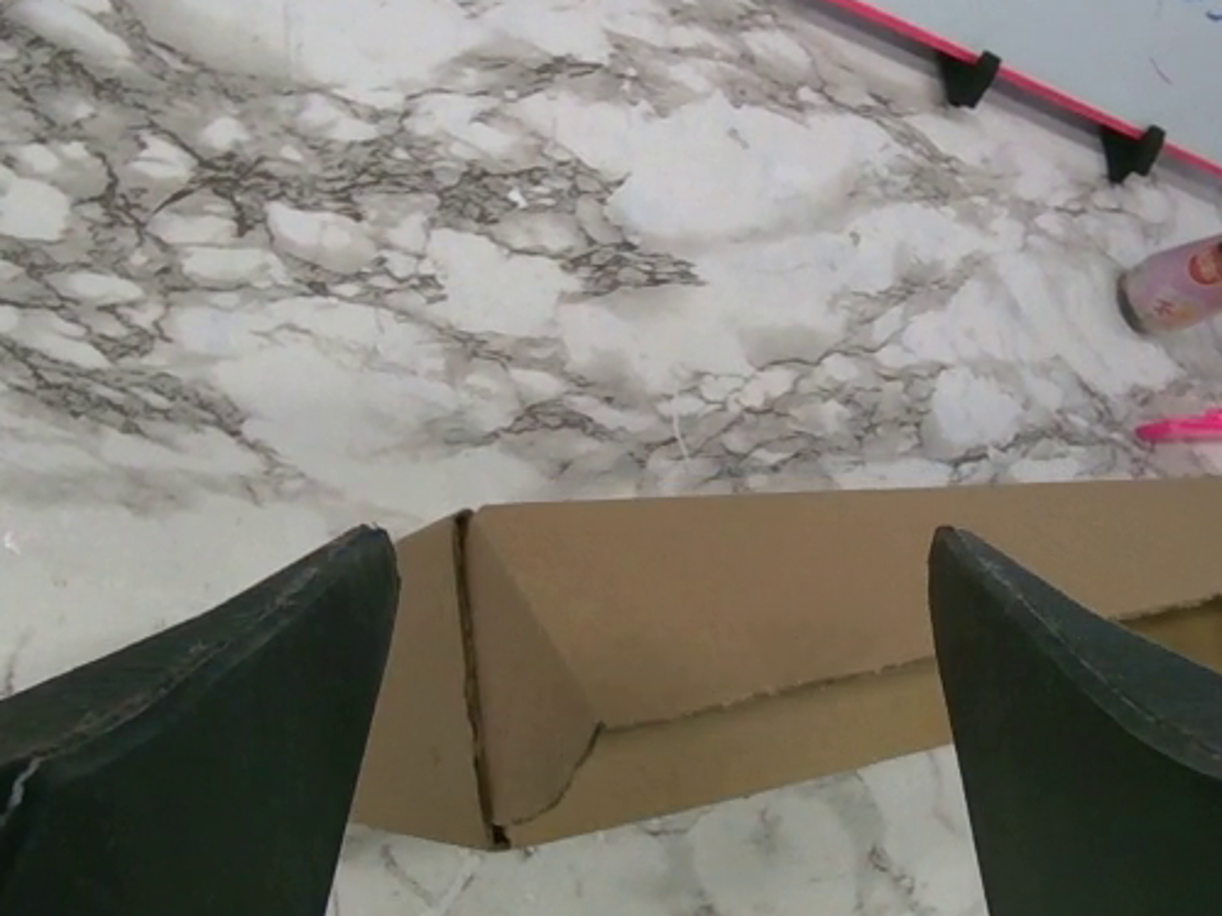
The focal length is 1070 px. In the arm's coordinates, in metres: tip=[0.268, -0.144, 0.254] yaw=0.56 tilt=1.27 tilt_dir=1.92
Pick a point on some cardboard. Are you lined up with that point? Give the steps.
Cardboard: at (659, 650)
Going straight down, the gripper lands at: (511, 600)
Gap right in the picture ≈ 0.022 m
Gap up in the picture ≈ -0.009 m
Picture right, in the arm's axes = (cos(yaw), sin(yaw)) = (cos(0.56), sin(0.56)) = (0.847, 0.531)
Picture up, in the arm's axes = (-sin(yaw), cos(yaw)) = (-0.531, 0.847)
Move = gap right × picture right + gap up × picture up = 0.022 × (0.847, 0.531) + (-0.009) × (-0.531, 0.847) = (0.023, 0.004) m
Target = tip + move = (0.268, -0.144) + (0.023, 0.004) = (0.291, -0.140) m
Distance to move = √(0.023² + 0.004²) = 0.023 m
Lined up (within 0.02 m)? 0.023 ≥ 0.02, so no
